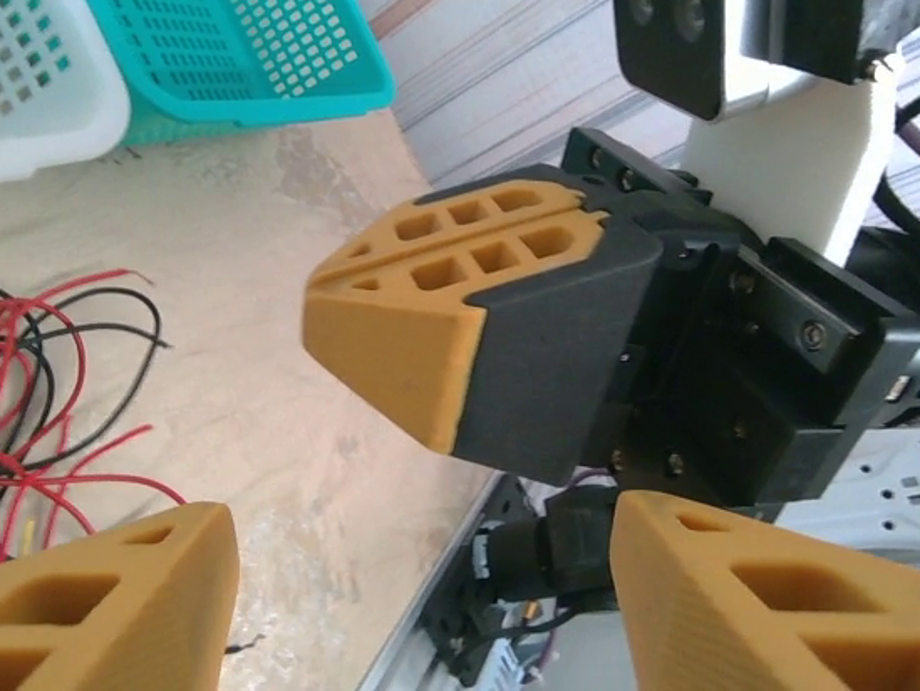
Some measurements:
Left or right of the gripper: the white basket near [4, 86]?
Left
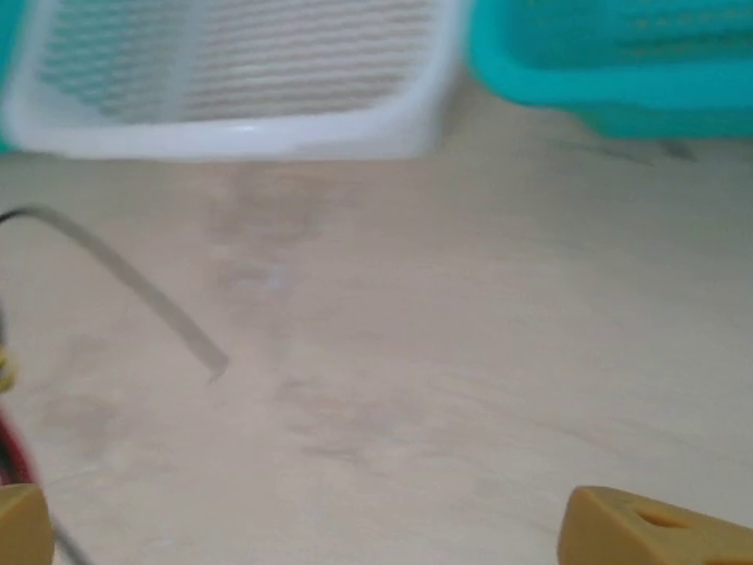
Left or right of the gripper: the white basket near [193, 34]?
Left
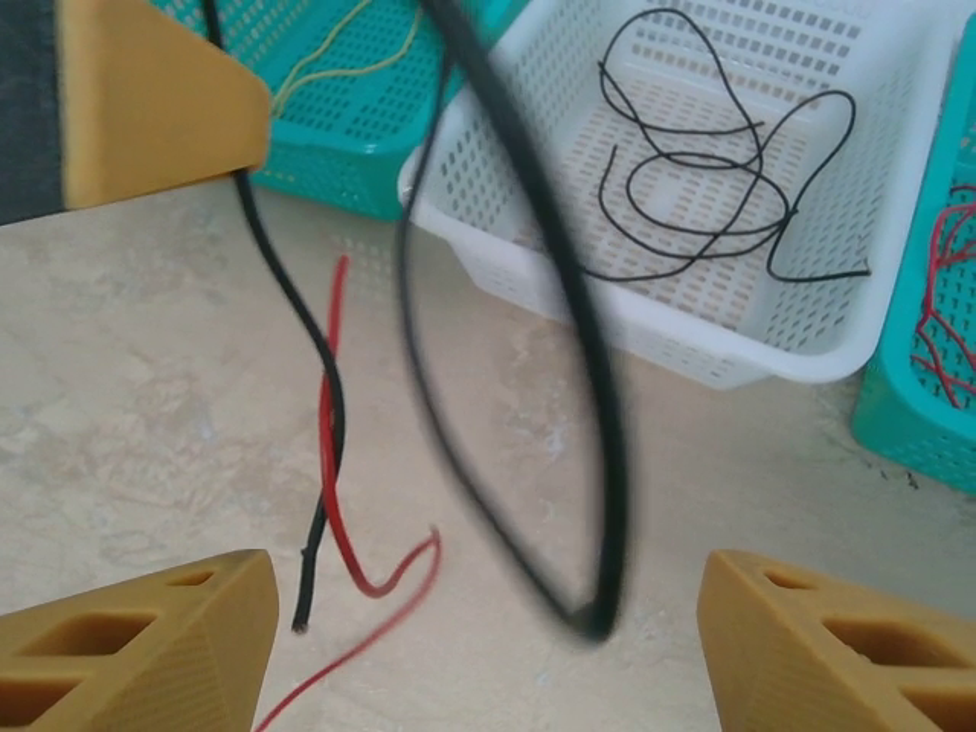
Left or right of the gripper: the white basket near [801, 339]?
Right
